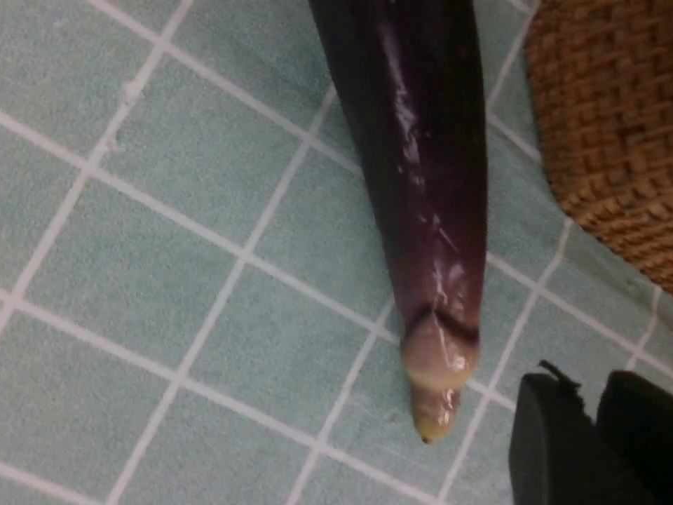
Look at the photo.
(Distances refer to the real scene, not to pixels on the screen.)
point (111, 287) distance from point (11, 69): 0.068 m
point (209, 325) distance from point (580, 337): 0.141 m
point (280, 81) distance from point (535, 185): 0.100 m
